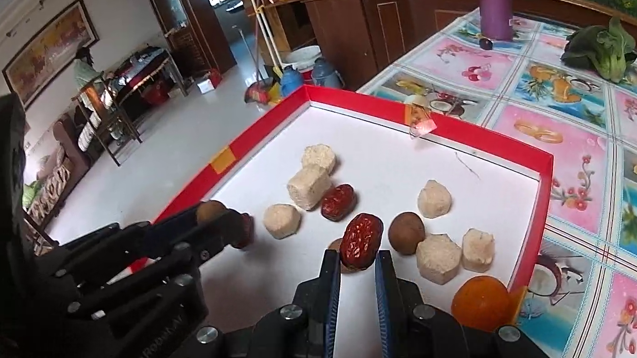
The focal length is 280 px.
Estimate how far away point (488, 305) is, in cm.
11.9
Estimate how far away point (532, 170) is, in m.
0.191
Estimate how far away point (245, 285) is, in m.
0.177
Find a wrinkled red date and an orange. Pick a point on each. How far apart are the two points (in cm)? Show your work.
Wrinkled red date: pixel (364, 231), depth ≈ 12.1 cm
Orange: pixel (482, 303), depth ≈ 12.1 cm
Difference in the image plane ≈ 7.1 cm
Depth difference = 12.1 − 12.1 = 0.0 cm
Straight-line distance = √(difference in the image plane² + depth difference²) = √(7.1² + 0.0²) = 7.1 cm
